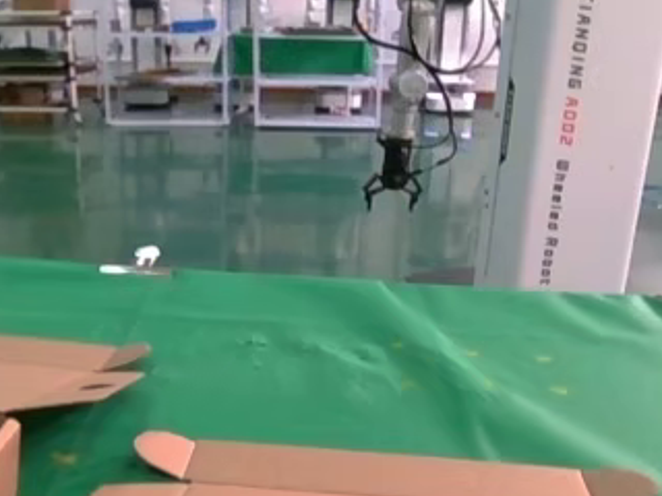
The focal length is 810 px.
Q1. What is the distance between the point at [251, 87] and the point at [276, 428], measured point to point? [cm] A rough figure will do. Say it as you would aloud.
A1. Four hundred ninety-one centimetres

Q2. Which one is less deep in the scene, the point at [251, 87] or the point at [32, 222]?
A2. The point at [32, 222]

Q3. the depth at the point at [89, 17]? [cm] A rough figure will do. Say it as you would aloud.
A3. Five hundred twenty centimetres

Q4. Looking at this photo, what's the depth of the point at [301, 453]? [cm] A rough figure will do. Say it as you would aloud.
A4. Fifty-one centimetres

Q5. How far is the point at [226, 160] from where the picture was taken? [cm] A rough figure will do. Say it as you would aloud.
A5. Four hundred sixty-eight centimetres

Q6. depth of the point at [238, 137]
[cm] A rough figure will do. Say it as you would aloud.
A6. Five hundred nineteen centimetres

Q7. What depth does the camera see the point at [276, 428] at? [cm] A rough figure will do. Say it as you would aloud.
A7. Fifty-four centimetres

